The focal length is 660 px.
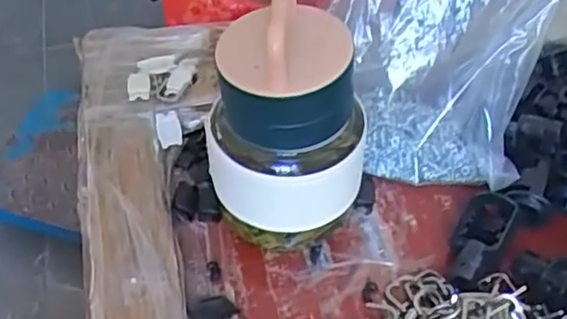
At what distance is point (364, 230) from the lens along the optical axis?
363 millimetres

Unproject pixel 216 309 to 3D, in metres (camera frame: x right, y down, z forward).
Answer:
(-0.033, 0.073, 0.321)

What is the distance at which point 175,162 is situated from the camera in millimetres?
381

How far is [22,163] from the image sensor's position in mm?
1271

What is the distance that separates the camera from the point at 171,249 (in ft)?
1.09

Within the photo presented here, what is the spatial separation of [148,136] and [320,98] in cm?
15.0

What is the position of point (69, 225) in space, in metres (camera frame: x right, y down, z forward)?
(-0.380, 0.118, 1.159)

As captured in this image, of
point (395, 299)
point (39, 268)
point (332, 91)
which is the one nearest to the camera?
point (332, 91)

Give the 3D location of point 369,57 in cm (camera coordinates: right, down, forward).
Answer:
(5.1, -6.1, 39.4)

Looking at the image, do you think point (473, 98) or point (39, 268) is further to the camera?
point (39, 268)

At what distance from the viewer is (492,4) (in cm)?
35.2

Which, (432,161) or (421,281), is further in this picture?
(432,161)

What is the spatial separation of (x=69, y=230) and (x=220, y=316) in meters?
0.91

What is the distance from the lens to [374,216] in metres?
0.37

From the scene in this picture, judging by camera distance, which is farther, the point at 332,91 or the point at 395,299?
the point at 395,299

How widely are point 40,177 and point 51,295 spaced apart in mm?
222

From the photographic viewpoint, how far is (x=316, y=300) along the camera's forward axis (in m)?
0.33

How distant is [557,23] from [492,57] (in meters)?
0.10

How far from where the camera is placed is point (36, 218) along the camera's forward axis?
1188mm

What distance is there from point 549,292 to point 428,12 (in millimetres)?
151

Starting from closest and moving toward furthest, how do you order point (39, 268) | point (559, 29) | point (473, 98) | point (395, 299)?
1. point (395, 299)
2. point (473, 98)
3. point (559, 29)
4. point (39, 268)

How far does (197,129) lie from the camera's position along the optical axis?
0.40 metres

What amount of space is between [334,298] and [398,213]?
0.07m
